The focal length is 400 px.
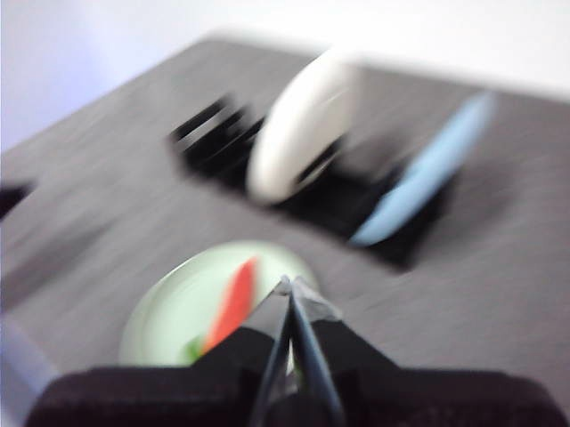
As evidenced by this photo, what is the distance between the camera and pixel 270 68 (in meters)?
0.893

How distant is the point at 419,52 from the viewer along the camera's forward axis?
0.778 metres

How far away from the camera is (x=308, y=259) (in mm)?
510

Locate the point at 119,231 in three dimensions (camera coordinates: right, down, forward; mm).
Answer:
(-250, 28, 584)

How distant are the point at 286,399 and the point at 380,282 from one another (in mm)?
412

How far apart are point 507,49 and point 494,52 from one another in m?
0.020

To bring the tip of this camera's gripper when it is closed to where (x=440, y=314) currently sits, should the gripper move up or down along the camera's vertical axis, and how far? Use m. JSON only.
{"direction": "down", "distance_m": 0.084}

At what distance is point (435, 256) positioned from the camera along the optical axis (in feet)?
1.600

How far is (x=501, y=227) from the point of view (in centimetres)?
50.6

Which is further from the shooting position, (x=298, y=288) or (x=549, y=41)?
(x=549, y=41)

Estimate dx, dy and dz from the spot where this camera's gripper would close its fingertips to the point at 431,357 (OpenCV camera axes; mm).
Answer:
(139, 119, 268)

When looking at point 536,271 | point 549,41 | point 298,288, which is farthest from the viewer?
point 549,41

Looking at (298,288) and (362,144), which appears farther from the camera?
(362,144)

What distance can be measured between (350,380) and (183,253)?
50.2cm

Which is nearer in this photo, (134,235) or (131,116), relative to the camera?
(134,235)

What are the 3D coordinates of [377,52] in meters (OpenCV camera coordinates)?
(0.175, -0.330, 0.829)

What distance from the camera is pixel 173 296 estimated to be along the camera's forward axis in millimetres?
493

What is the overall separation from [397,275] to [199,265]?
0.816 feet

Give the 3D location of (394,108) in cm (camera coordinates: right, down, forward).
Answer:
(18.4, -18.7, 71.9)

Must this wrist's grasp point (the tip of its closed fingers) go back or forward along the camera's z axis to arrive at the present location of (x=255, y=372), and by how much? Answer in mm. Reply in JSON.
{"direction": "back", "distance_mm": 61}

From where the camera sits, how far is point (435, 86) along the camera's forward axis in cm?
75.2

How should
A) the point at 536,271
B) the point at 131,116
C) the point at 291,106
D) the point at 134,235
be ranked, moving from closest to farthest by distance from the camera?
the point at 291,106, the point at 536,271, the point at 134,235, the point at 131,116

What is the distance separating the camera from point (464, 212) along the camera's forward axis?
1.745 feet

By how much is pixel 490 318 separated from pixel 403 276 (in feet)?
0.324

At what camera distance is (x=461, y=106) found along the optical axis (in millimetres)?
696

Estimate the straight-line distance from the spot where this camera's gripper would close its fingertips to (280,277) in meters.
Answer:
0.358

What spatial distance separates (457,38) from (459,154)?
1.499 feet
